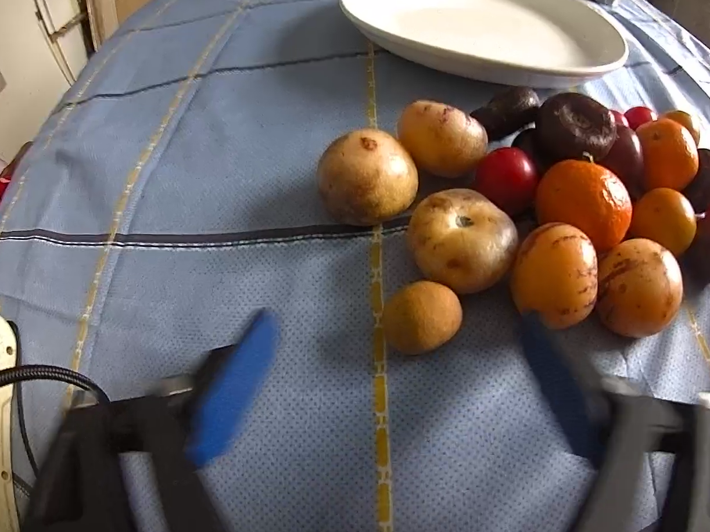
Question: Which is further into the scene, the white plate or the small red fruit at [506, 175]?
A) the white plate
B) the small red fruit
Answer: A

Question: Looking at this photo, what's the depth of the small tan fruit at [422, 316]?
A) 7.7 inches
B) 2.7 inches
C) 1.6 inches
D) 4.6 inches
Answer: D

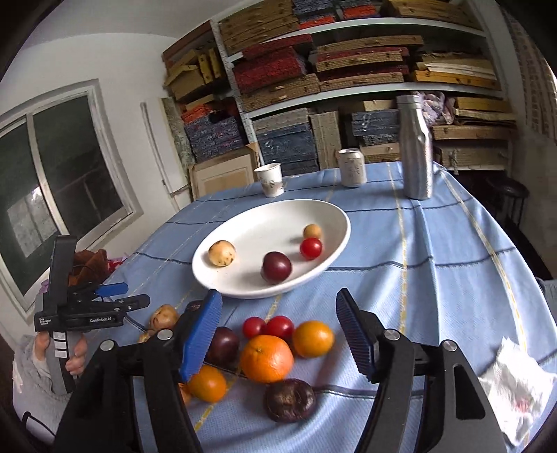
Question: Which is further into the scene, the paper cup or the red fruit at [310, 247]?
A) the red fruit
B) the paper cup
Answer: B

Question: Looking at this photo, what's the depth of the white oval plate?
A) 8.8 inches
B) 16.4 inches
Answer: B

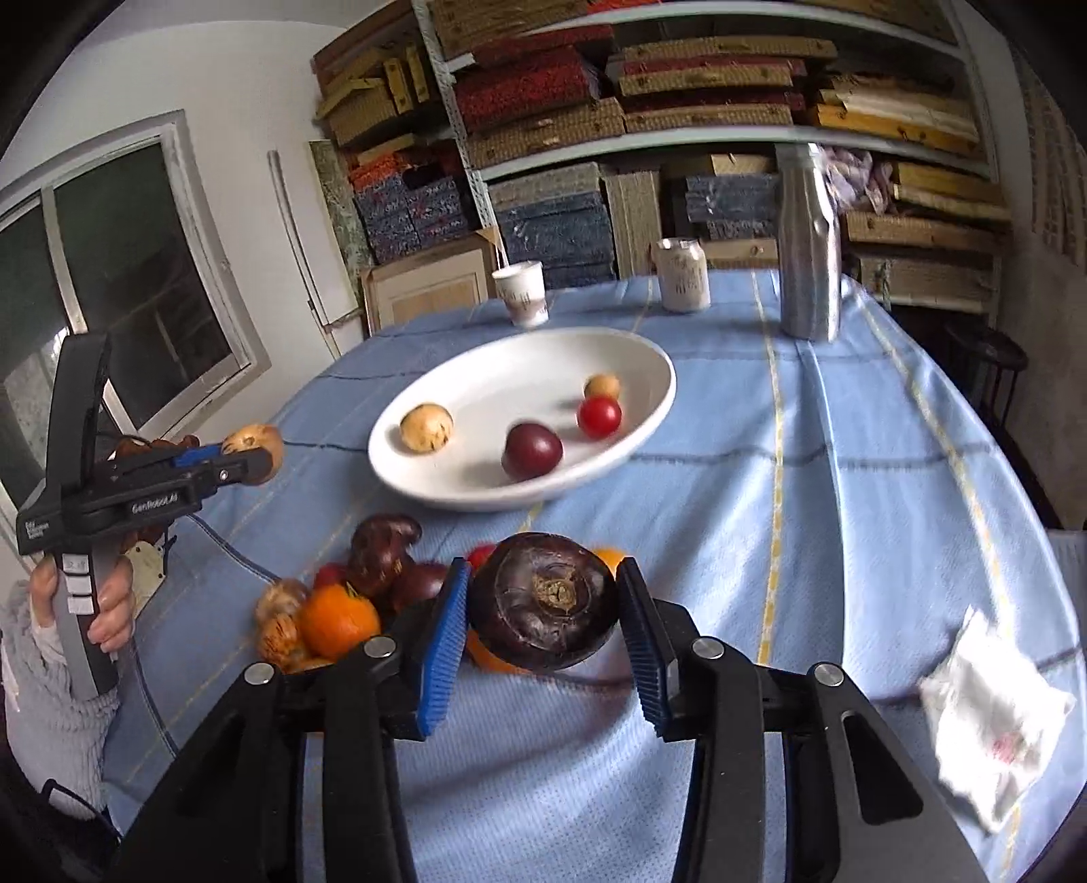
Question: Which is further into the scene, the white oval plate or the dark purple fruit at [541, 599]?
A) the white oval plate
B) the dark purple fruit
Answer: A

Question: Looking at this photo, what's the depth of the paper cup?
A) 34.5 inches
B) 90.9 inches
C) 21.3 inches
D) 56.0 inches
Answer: C

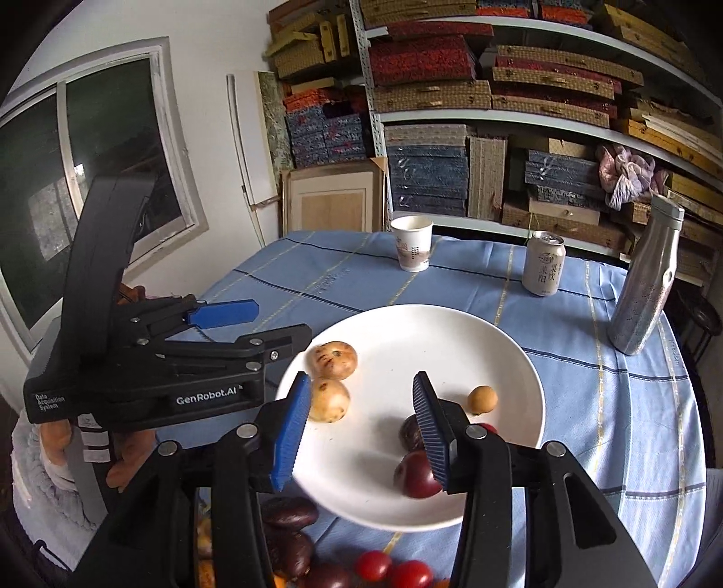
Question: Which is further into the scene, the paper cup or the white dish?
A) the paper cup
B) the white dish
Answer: A

